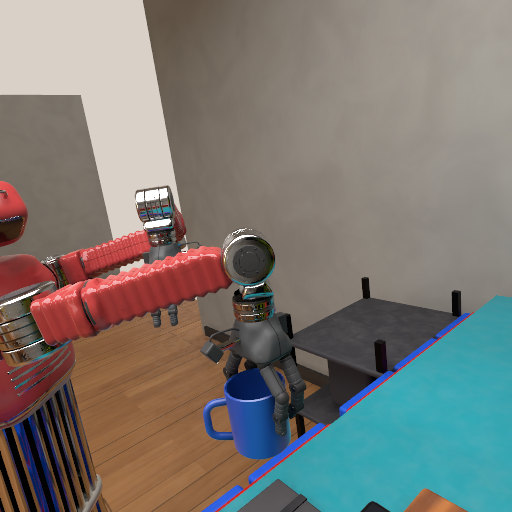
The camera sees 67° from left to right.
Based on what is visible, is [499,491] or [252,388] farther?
[499,491]

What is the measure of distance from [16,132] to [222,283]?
6389 mm

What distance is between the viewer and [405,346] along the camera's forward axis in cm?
132.8

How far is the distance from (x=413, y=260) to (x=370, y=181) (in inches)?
17.28

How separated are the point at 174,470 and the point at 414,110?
82.47 inches

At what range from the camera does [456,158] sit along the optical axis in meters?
1.600

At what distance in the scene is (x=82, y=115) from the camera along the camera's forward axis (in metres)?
6.144

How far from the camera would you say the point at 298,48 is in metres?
2.073

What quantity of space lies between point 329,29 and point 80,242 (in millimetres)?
5489

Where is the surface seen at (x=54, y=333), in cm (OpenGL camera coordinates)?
(-26.8, -10.3, -51.9)

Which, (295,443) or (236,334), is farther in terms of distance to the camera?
(295,443)

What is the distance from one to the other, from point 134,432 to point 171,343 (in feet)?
4.115

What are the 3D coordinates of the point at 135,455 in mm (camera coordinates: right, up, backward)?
(-674, -1117, -2181)

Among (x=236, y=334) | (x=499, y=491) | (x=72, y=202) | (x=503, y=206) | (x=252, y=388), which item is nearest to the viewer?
(x=236, y=334)

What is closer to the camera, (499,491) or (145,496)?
(499,491)

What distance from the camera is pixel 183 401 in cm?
264.2

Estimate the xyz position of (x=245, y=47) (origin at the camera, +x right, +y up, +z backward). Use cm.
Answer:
(-6.4, 127.0, -237.4)

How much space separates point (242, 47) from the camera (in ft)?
7.852

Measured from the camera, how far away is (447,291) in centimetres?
177.0

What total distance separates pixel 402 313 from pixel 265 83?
1.554m

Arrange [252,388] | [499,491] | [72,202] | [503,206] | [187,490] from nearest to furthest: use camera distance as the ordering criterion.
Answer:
[252,388]
[499,491]
[503,206]
[187,490]
[72,202]

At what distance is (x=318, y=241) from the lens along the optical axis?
230.5cm

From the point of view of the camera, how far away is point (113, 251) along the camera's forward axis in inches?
44.40
